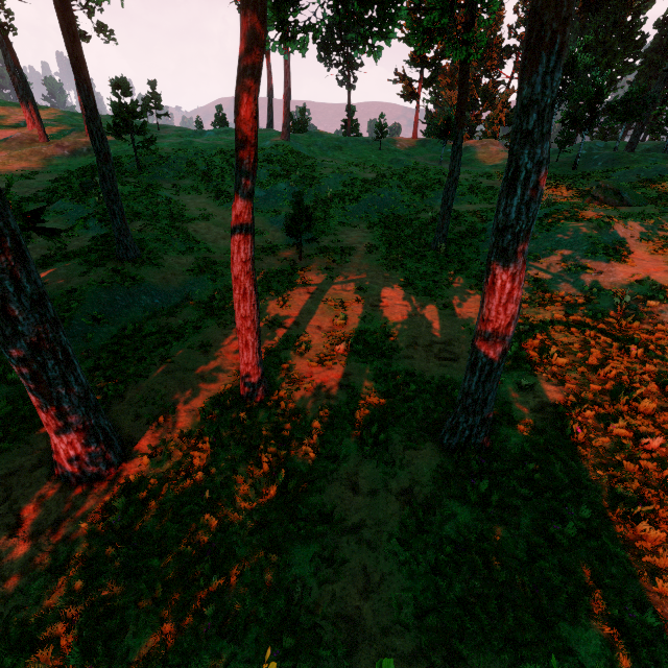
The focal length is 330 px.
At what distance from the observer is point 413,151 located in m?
42.9

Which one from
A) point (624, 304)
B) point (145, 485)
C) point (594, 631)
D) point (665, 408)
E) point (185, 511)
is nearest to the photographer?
point (594, 631)

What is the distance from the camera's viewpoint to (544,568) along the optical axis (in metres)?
5.87

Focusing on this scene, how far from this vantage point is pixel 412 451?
8344 mm

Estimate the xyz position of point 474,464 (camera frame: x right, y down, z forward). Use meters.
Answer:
(3.14, 2.93, 7.46)

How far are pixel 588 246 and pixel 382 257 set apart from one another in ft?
31.0

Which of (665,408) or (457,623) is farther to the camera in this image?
(665,408)

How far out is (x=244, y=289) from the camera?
8.02 m

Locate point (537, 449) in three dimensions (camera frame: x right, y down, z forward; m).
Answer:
(4.75, 2.70, 7.82)

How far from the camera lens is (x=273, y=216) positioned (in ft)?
74.7

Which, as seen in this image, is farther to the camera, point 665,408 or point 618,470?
point 665,408

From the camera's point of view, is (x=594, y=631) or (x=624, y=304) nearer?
(x=594, y=631)

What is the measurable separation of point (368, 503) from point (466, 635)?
2590 millimetres

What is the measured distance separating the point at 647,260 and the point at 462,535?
47.9ft

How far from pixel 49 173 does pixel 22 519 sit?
107ft

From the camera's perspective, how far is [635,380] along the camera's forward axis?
363 inches

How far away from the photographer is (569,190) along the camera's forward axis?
81.6ft

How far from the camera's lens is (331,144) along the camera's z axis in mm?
39188

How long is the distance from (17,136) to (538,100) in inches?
1941

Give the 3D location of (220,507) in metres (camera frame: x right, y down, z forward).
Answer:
(-2.38, 3.66, 7.03)

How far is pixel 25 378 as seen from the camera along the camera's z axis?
6.07 meters

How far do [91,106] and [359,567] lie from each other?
54.0 feet

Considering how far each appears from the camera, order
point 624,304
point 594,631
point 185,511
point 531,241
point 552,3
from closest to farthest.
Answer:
point 552,3 < point 594,631 < point 185,511 < point 624,304 < point 531,241
